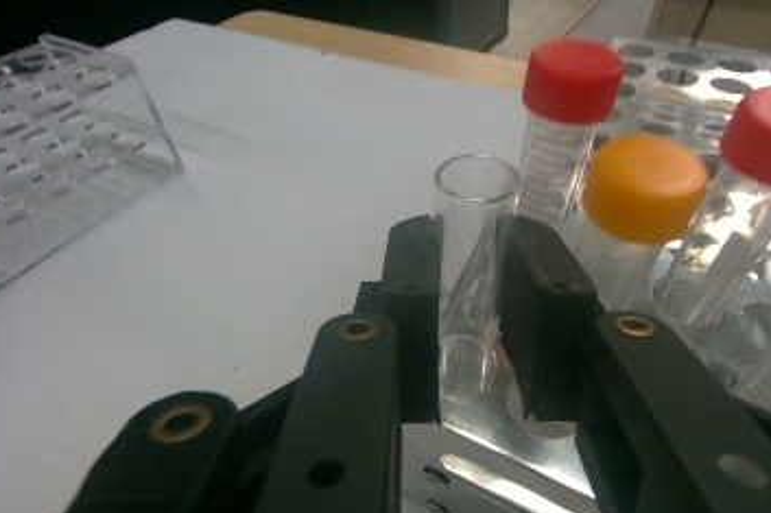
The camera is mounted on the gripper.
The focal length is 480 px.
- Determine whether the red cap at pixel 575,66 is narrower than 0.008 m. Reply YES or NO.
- NO
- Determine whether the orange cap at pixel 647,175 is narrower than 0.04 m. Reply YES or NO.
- YES
